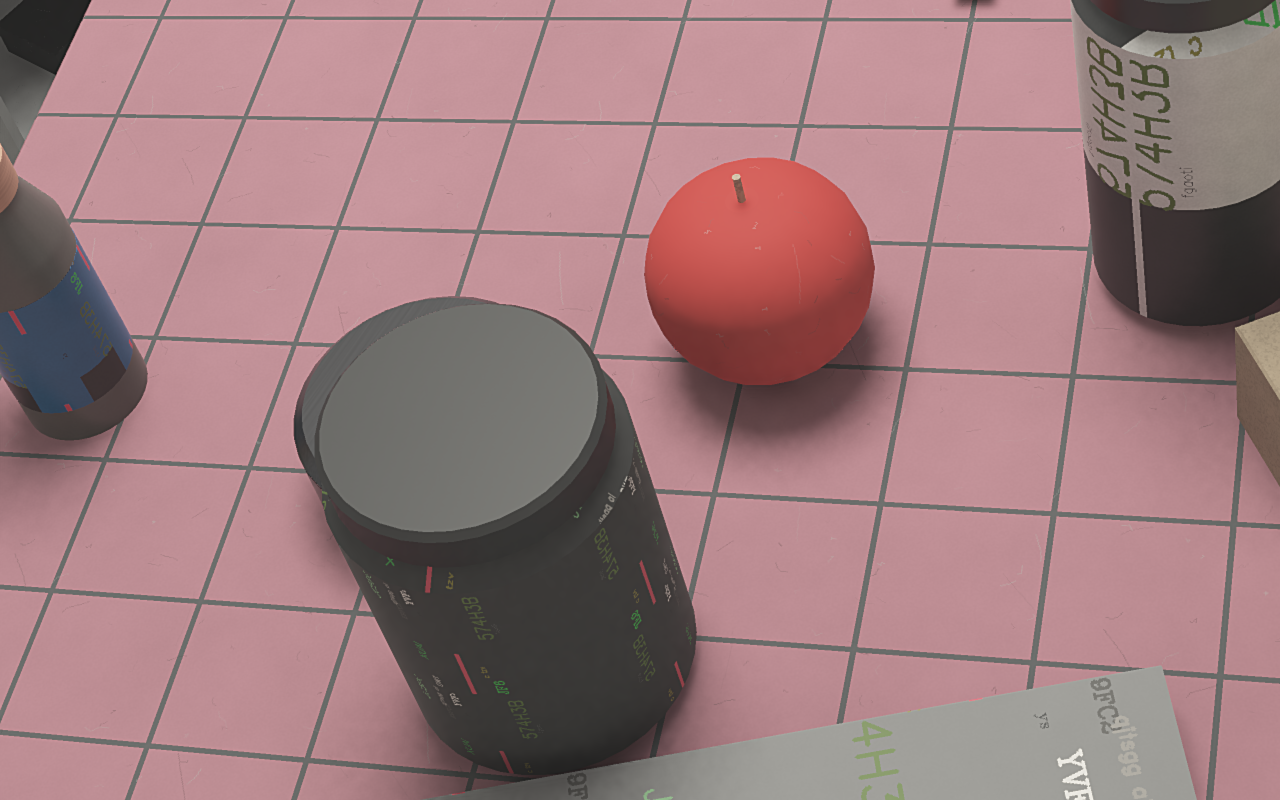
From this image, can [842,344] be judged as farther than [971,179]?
No

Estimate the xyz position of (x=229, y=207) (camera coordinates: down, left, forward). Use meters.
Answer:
(-0.068, 0.146, 0.906)

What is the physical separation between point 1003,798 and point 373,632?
0.21 m

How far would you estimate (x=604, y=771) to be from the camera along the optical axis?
2.322 ft

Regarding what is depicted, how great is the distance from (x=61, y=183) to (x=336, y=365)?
0.19 m

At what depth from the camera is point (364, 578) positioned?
0.67 m

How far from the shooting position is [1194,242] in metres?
0.75

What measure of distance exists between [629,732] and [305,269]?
23.7 cm

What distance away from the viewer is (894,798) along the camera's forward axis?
68.5cm

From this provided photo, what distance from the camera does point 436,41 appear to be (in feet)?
3.08

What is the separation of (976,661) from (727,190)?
0.16 metres

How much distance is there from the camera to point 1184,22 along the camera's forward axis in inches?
27.02

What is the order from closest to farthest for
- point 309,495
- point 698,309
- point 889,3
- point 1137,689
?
point 1137,689
point 698,309
point 309,495
point 889,3

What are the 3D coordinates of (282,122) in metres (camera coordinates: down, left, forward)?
(-0.101, 0.130, 0.928)

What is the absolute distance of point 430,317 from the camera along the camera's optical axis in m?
0.69

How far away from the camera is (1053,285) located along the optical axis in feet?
2.66

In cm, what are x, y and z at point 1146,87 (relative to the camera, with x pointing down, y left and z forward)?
(-8.6, -14.0, 70.6)

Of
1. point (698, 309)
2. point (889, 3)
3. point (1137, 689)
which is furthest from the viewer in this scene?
point (889, 3)

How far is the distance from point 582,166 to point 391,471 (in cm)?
24.9

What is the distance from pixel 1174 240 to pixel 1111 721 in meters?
0.15

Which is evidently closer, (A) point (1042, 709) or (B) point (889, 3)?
(A) point (1042, 709)

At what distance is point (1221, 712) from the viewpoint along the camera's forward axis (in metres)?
0.70
